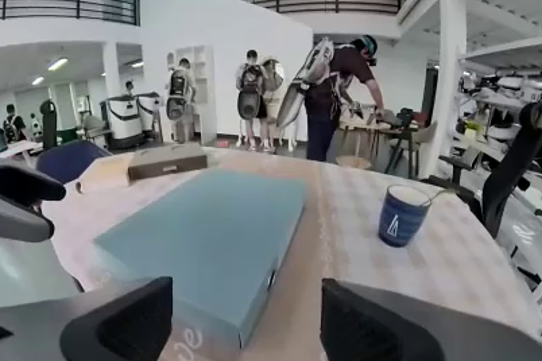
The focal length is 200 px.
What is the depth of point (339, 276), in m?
0.262
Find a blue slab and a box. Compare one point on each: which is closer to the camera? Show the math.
Blue slab: pixel (221, 233), depth ≈ 27.1 cm
Box: pixel (161, 160), depth ≈ 59.5 cm
Comparison: 27.1 < 59.5
Closer: blue slab
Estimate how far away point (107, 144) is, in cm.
382.1
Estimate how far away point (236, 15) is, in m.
3.054
